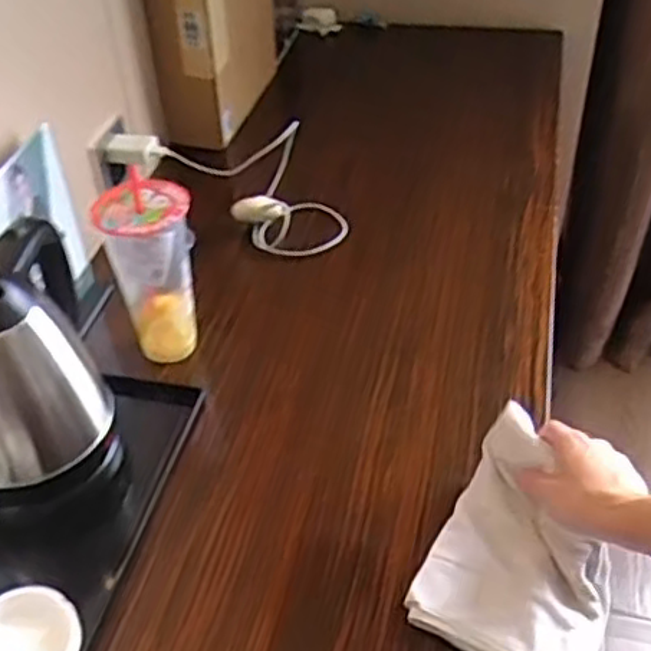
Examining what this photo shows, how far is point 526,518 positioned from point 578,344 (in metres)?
1.19

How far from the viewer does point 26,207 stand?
82.3 cm

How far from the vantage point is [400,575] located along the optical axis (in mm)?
695

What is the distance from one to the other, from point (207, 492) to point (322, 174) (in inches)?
29.96

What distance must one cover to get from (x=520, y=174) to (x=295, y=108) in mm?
383

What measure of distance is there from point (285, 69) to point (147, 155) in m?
0.45

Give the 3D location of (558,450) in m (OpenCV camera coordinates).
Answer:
(0.182, 0.098, 0.660)

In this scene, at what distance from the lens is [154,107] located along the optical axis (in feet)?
3.73

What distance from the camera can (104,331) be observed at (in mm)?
1034

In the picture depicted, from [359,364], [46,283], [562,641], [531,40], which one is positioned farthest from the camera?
[531,40]

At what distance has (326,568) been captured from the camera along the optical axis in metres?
0.70

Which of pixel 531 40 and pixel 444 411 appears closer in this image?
pixel 444 411

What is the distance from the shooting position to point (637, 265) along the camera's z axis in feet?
5.69

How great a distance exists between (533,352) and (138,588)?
45.7cm

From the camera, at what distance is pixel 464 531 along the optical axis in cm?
69.5

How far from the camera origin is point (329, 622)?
67.2cm

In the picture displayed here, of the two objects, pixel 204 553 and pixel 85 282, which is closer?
pixel 204 553

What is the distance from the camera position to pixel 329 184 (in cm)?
140.4

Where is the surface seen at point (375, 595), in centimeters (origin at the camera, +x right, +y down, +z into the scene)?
(4.1, 22.0, 68.2)

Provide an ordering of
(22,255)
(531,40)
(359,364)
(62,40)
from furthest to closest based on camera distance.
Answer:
(531,40)
(62,40)
(359,364)
(22,255)

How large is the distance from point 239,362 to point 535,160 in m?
0.56

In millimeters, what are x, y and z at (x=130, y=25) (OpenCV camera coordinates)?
(-245, -375, 1047)
